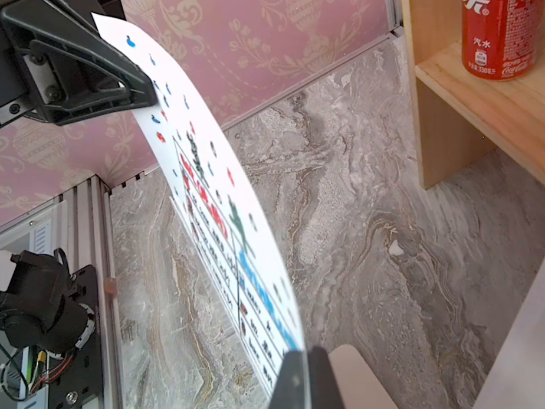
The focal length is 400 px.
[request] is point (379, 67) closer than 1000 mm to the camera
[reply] Yep.
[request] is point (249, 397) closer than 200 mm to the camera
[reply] Nope.
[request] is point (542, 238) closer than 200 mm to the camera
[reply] Nope.
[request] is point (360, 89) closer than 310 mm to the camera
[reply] Nope.
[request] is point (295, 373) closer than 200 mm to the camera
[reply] Yep.
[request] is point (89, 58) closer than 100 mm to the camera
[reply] Nope.
